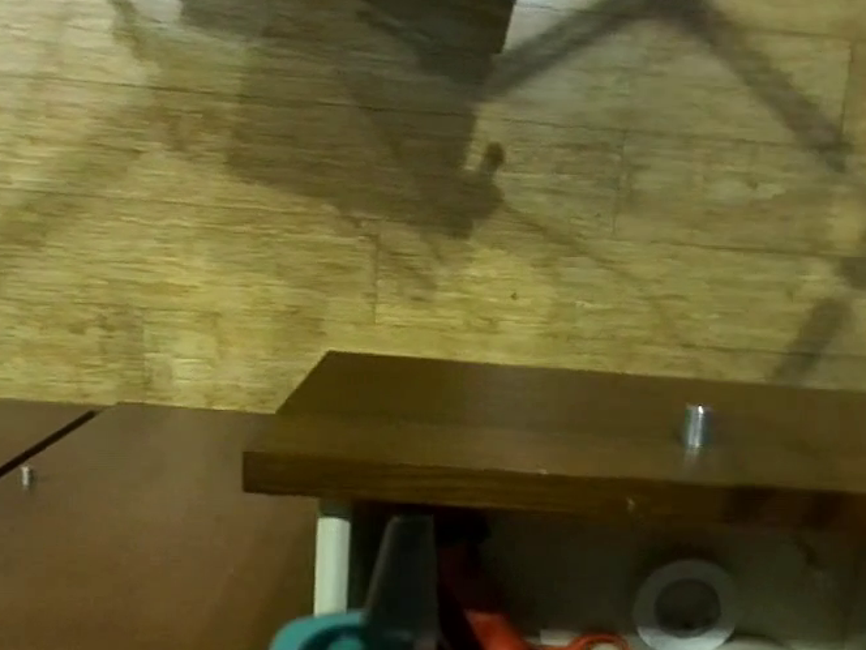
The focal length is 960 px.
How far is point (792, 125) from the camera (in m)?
1.311
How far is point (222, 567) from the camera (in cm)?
78.4
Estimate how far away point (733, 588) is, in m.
0.540
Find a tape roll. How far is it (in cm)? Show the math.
Pixel: (687, 593)
Edges: (634, 608), (736, 608)
Apparent size = 736 - 634 = 102 px
Physical size ≈ 5.8 cm
Depth = focal length * physical size / apparent size = 960 * 5.8 / 102 = 54.6 cm
